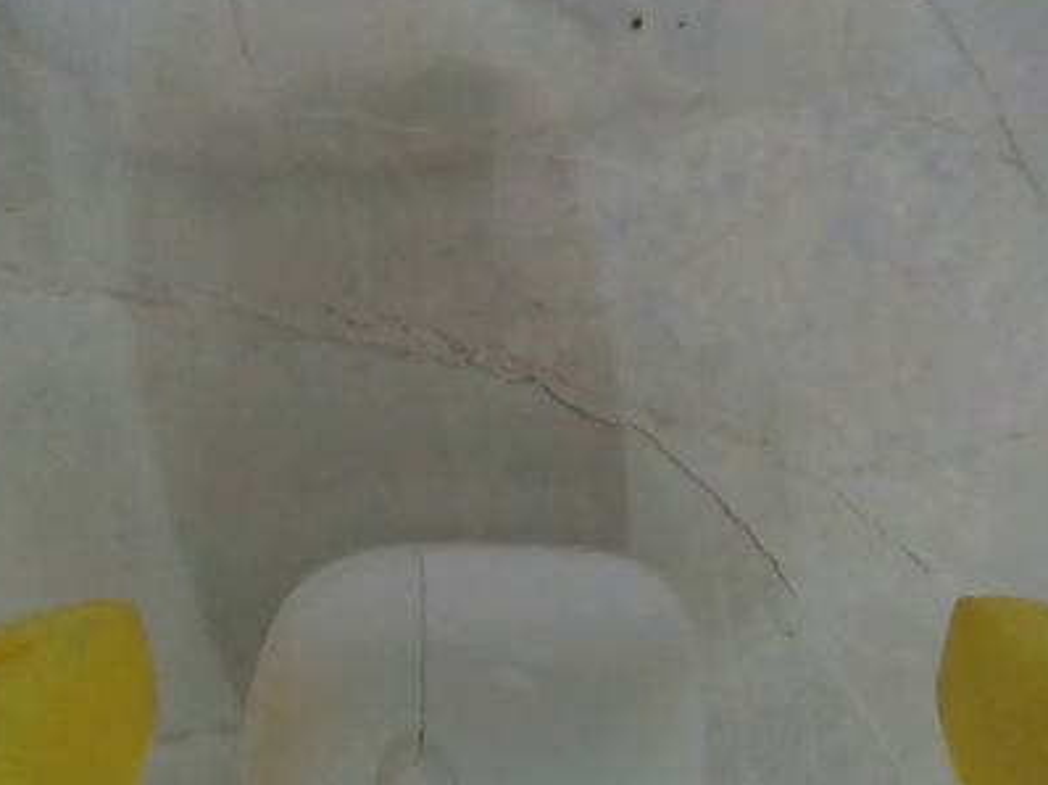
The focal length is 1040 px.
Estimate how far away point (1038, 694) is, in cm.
7.5
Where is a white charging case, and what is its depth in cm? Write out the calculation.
Pixel: (475, 715)
Edge pixels: (248, 719), (701, 719)
Size in the image = 701 − 248 = 453 px
Real size ≈ 4.4 cm
Depth = focal length × real size / size in the image = 1040 × 4.4 / 453 = 10.1 cm
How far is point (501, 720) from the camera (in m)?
0.094
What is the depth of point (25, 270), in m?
0.103
